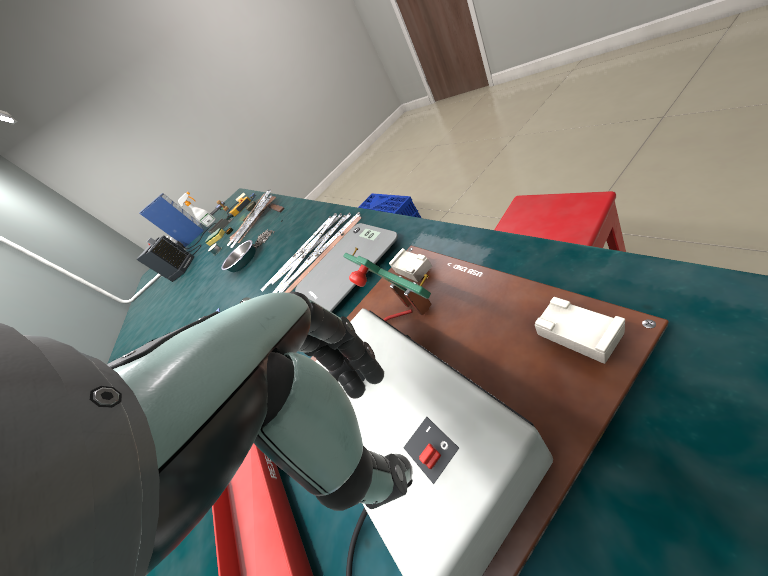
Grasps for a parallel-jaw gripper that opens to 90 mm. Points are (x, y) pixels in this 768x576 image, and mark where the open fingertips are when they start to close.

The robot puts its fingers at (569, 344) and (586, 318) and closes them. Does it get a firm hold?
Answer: No

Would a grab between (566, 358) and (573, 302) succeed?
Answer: Yes

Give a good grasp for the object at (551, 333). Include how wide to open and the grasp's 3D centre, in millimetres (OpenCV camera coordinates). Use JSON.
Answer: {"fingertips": [[561, 355], [593, 308]], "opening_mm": 59, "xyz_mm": [186, 42, 264]}

